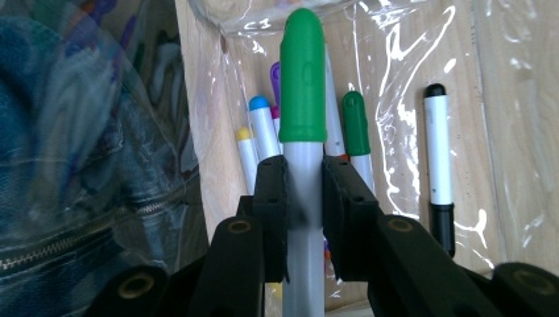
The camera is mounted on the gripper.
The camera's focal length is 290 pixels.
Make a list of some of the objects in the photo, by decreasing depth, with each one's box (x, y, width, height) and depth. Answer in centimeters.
- blue denim fabric: [0, 16, 189, 300]; 22.2 cm
- clear plastic bag: [177, 0, 382, 273]; 21.9 cm
- yellow marker: [236, 127, 22, 68]; 21.4 cm
- purple marker: [270, 62, 11, 45]; 21.2 cm
- blue marker: [249, 95, 31, 66]; 20.8 cm
- black marker: [425, 83, 30, 173]; 20.7 cm

